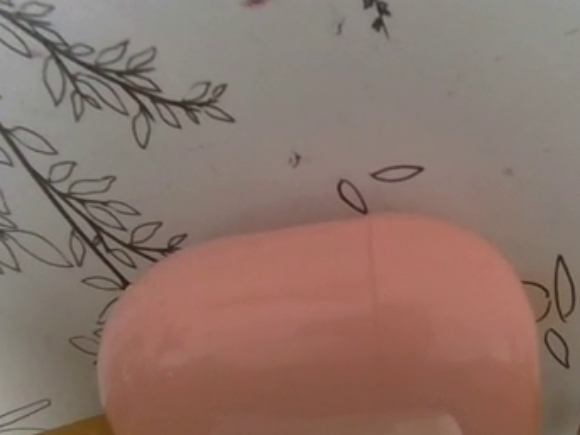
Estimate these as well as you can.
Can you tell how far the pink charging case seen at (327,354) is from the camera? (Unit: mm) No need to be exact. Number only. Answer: 64
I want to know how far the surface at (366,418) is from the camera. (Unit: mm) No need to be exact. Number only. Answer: 68
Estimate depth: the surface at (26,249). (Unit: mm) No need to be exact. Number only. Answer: 78
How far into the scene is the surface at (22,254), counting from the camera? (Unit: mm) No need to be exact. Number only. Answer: 78
